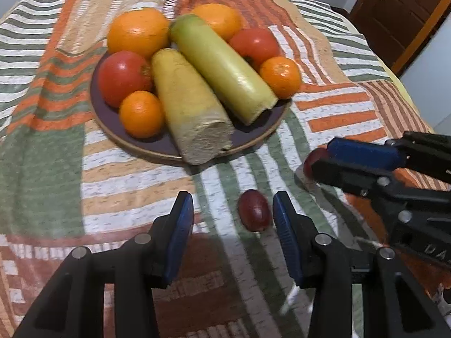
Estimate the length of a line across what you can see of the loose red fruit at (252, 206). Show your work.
Actual size ≈ 2.8 cm
Edge pixels: (246, 190), (261, 232)
Size in the image = sqrt((261 - 246)^2 + (232 - 190)^2) = 45 px
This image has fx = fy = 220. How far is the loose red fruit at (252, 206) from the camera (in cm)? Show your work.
Distance from the camera = focal length * actual size / size in the image = 220 * 2.8 / 45 = 13.7 cm
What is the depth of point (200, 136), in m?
0.119
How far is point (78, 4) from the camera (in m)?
0.246
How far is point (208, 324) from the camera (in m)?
0.096
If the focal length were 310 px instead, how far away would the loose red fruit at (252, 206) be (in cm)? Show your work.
Distance from the camera = focal length * actual size / size in the image = 310 * 2.8 / 45 = 19.3 cm
